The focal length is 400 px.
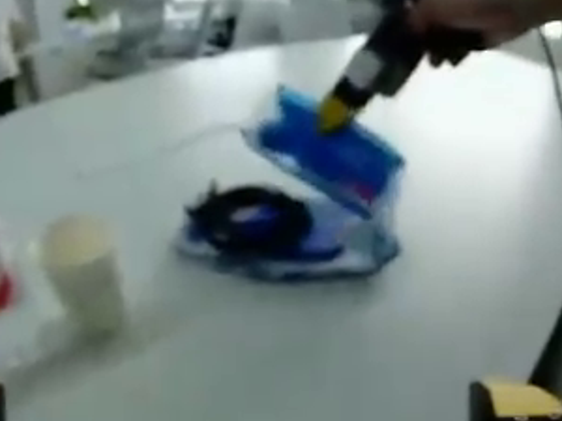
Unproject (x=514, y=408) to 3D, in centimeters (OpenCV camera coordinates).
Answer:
(6.5, 5.2, 8.4)

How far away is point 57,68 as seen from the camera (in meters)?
2.56

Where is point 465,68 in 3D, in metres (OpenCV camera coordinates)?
(0.634, -0.477, 1.186)

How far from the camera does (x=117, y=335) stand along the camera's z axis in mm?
288

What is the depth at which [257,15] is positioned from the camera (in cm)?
233.8

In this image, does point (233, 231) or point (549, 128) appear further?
point (549, 128)

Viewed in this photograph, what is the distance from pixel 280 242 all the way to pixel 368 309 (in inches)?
4.18

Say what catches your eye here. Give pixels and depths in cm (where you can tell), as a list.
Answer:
- black coiled cable [250,221]
- paper cup [85,279]: 24.6 cm

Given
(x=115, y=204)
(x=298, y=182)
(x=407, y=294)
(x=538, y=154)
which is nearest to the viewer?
(x=407, y=294)

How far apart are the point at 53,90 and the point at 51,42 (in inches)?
16.66

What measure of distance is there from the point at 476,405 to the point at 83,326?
0.925ft

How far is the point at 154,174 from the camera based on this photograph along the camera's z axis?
0.53 metres

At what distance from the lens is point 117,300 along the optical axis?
0.28 metres

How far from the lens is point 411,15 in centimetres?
26.4

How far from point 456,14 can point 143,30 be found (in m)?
2.94

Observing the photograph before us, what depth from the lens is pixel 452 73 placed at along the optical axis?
1091 mm

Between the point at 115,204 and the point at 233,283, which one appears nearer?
the point at 233,283

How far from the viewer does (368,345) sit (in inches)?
11.25
